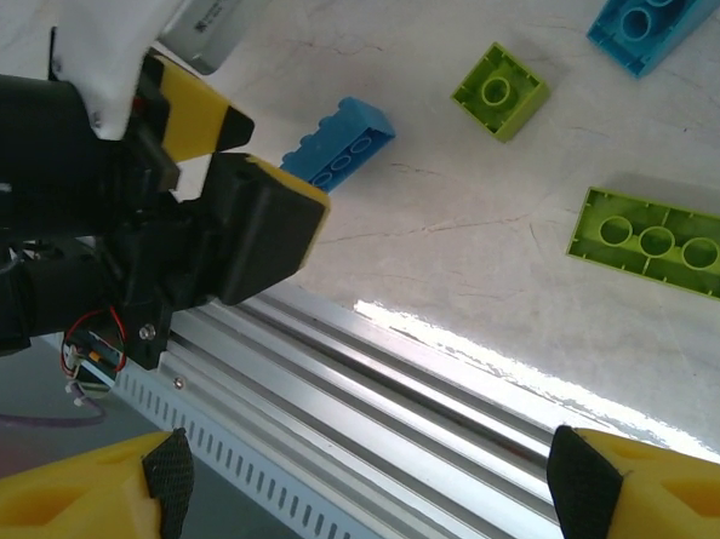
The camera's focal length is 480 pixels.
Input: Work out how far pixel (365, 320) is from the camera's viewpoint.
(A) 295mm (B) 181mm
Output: (A) 295mm
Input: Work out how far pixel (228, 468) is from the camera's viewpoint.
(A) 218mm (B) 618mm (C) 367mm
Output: (C) 367mm
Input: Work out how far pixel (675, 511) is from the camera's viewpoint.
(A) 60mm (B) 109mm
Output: (A) 60mm
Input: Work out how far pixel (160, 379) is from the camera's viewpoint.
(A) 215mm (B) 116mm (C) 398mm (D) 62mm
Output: (C) 398mm
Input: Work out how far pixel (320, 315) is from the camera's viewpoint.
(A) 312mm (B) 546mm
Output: (A) 312mm
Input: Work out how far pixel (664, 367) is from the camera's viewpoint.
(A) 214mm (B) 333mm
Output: (A) 214mm
